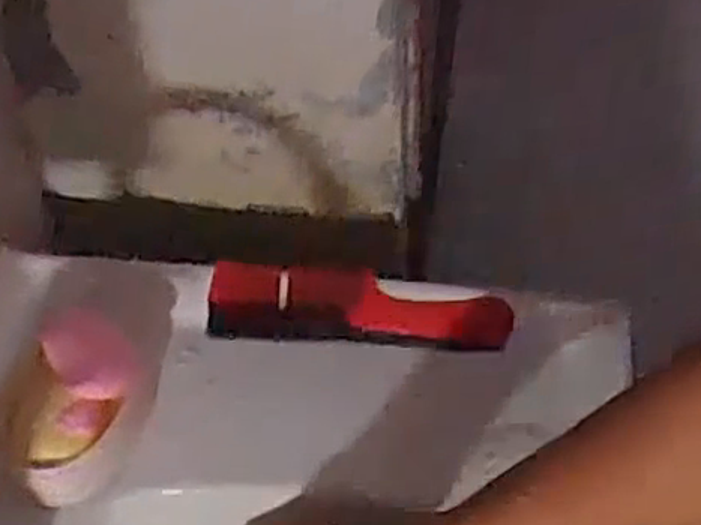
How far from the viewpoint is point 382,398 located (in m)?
0.69

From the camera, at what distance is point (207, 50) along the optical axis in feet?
2.23

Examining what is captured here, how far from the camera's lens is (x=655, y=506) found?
1.481 feet

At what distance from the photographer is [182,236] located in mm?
831

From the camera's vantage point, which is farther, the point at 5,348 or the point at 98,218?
the point at 98,218

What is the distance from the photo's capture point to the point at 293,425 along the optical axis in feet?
2.23

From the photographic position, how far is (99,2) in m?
0.67

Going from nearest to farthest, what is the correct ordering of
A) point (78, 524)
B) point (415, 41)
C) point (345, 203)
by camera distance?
point (78, 524)
point (415, 41)
point (345, 203)

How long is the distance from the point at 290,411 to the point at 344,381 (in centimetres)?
4.3

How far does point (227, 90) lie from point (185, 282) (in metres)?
0.14

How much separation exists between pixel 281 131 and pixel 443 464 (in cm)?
26.8

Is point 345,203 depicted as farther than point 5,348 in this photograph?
Yes

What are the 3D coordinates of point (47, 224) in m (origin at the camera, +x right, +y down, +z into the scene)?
(-0.246, -0.030, 0.821)

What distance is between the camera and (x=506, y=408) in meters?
0.66

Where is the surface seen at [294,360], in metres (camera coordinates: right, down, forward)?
(-0.038, 0.069, 0.694)

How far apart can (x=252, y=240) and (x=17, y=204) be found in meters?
0.19

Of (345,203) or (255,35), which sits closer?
(255,35)

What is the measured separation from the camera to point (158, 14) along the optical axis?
66.5 cm

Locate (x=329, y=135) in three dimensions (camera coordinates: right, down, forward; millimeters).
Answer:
(-15, -92, 739)

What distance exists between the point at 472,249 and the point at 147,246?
1.27 meters

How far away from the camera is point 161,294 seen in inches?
28.46

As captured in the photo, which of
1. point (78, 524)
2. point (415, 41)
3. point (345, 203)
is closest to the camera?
point (78, 524)

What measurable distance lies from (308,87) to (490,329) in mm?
208
